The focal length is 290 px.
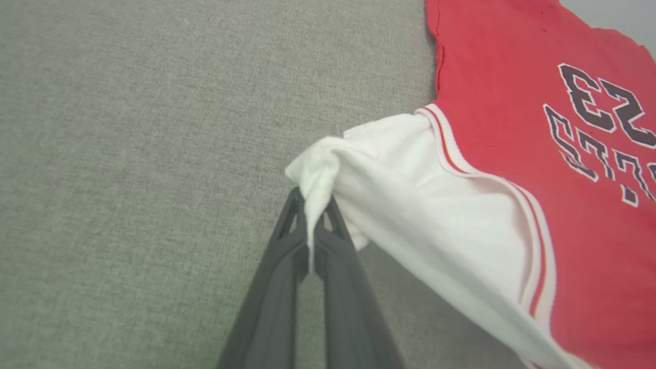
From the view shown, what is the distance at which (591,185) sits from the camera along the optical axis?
7.76 inches

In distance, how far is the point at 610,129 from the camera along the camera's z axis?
23.6 centimetres

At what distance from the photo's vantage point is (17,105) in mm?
149

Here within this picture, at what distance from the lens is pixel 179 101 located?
0.546ft

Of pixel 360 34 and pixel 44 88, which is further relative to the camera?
pixel 360 34

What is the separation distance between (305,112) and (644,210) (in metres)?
0.249

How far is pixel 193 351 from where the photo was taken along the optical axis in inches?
4.83

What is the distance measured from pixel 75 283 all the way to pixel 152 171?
6.0 centimetres

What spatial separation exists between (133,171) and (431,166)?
6.14 inches

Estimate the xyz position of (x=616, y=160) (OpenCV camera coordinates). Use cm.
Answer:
(22.6, -1.9, 21.8)

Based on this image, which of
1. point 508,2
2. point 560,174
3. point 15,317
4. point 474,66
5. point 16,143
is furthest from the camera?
point 508,2

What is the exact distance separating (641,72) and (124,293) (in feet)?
1.707

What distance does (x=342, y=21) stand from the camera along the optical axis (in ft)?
0.756

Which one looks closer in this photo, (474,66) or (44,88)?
(44,88)

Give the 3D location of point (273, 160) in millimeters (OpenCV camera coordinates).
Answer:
(-31, -14, 161)

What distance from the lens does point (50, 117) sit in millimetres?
149

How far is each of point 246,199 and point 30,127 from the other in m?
0.124

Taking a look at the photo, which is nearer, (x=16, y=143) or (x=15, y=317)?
(x=15, y=317)

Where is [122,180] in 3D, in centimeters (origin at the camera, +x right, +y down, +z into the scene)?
(-10.4, -0.2, 14.2)

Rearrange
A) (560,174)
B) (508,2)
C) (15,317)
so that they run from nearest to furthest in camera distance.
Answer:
1. (15,317)
2. (560,174)
3. (508,2)

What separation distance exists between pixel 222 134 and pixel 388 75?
12.5 centimetres

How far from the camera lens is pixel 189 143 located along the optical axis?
156 millimetres

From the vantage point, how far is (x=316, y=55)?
203mm
